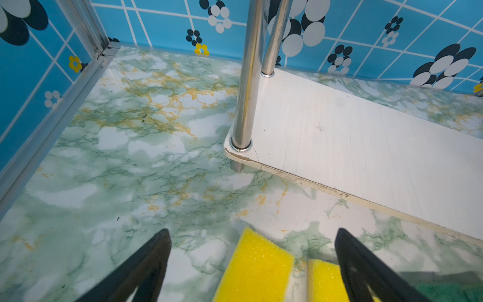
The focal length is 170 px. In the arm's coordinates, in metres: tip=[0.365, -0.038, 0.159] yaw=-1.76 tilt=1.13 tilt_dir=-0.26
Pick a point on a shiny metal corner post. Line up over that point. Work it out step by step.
Shiny metal corner post: at (252, 23)
Going straight down, the gripper lands at: (233, 259)
Gap right in the picture: about -0.008 m, ignoring height (the point only appears right of the landing spot because of the viewpoint)
Gap up in the picture: about 0.097 m
Picture right, in the arm's axes = (cos(yaw), sin(yaw)) = (cos(-1.76), sin(-1.76)) = (-0.188, -0.982)
Picture up, in the arm's axes = (-sin(yaw), cos(yaw)) = (0.982, -0.188)
Move = gap right * picture right + gap up * picture up = -0.008 * (-0.188, -0.982) + 0.097 * (0.982, -0.188) = (0.097, -0.010) m
New position = tip + move = (0.365, -0.038) + (0.097, -0.010) = (0.462, -0.048) m
Distance to move = sqrt(0.097^2 + (-0.010)^2) = 0.098 m
Already lined up (within 0.02 m)? 0.098 >= 0.02, so no
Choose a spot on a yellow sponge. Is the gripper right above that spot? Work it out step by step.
Yellow sponge: at (257, 273)
Going straight down, the gripper lands at: (233, 259)
Gap right in the picture: about 0.029 m
Gap up in the picture: about -0.012 m
Picture right, in the arm's axes = (cos(yaw), sin(yaw)) = (cos(-1.76), sin(-1.76)) = (-0.188, -0.982)
Picture up, in the arm's axes = (-sin(yaw), cos(yaw)) = (0.982, -0.188)
Move = gap right * picture right + gap up * picture up = 0.029 * (-0.188, -0.982) + (-0.012) * (0.982, -0.188) = (-0.017, -0.026) m
New position = tip + move = (0.365, -0.038) + (-0.017, -0.026) = (0.348, -0.064) m
Distance to move = sqrt((-0.017)^2 + (-0.026)^2) = 0.031 m
Lined up (within 0.02 m)? 0.031 >= 0.02, so no
